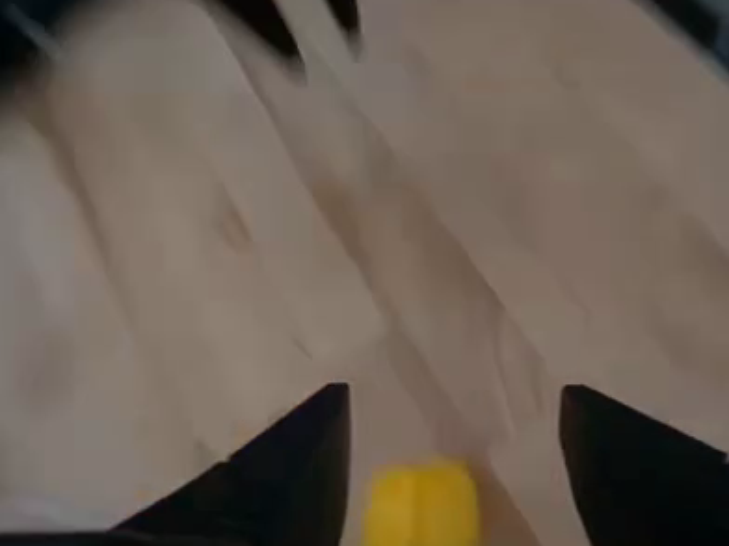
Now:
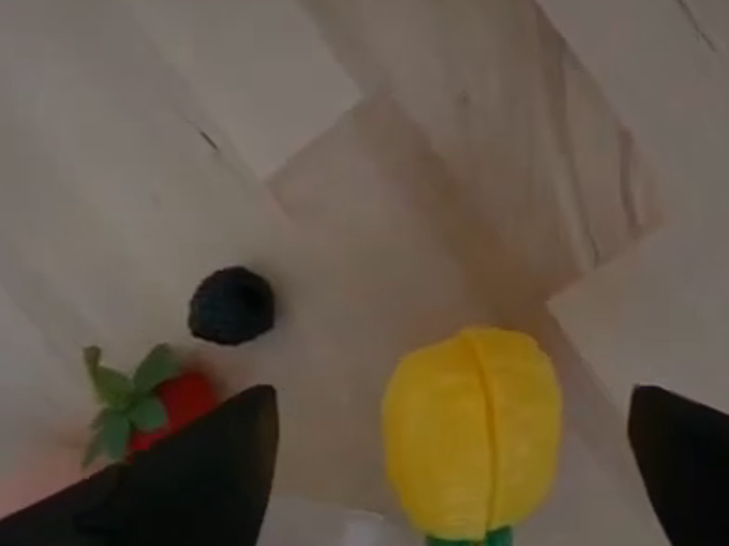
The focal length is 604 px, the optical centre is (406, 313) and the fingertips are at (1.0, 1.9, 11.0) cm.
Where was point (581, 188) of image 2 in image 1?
[508, 384]
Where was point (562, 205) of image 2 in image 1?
[497, 393]
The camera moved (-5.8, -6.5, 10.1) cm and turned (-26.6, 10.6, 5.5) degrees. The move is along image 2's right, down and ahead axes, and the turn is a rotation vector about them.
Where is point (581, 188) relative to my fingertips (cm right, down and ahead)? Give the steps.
Match in image 1: (508, 384)
Lens distortion: small
Corrected for the turn = (508, 384) rotated by (26.6, -10.6, -5.5) degrees = (388, 90)
Parallax in x = 388 - 581 = -193 px
Pixels from centre = 388 - 406 = -18 px
Depth = (focal length * move right - pixels from centre * move ahead) / parallax = (604 * (-5.8) - (-18) * 10.1) / (-193) = (-3503.2 - (-181.8)) / (-193) = -3321.4 / (-193) = 17.2 cm
Right of the camera = (x - centre x) * depth / focal length = (581 - 406) * 17.2 / 604 = 5.0 cm
Down from the camera = (y - centre y) * depth / focal length = (188 - 313) * 17.2 / 604 = -3.6 cm
From the fingertips = (right, down, depth) - fingertips = (5.0, -3.6, 17.2) - (1.0, 1.9, 11.0) = (4.0, -5.5, 6.2) cm
If I closed now, would that point be between the fingertips? no
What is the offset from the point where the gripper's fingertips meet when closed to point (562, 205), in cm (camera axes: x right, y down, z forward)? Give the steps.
Match in image 1: (497, 393)
Lens distortion: small
Corrected for the turn = (497, 393) rotated by (26.6, -10.6, -5.5) degrees = (378, 101)
Parallax in x = 378 - 562 = -184 px
Pixels from centre = 378 - 406 = -28 px
Depth = (focal length * move right - pixels from centre * move ahead) / parallax = (604 * (-5.8) - (-28) * 10.1) / (-184) = (-3503.2 - (-282.8)) / (-184) = -3220.4 / (-184) = 17.5 cm
Right of the camera = (x - centre x) * depth / focal length = (562 - 406) * 17.5 / 604 = 4.5 cm
Down from the camera = (y - centre y) * depth / focal length = (205 - 313) * 17.5 / 604 = -3.1 cm
From the fingertips = (right, down, depth) - fingertips = (4.5, -3.1, 17.5) - (1.0, 1.9, 11.0) = (3.5, -5.0, 6.5) cm
If I closed now, would that point be between the fingertips? no
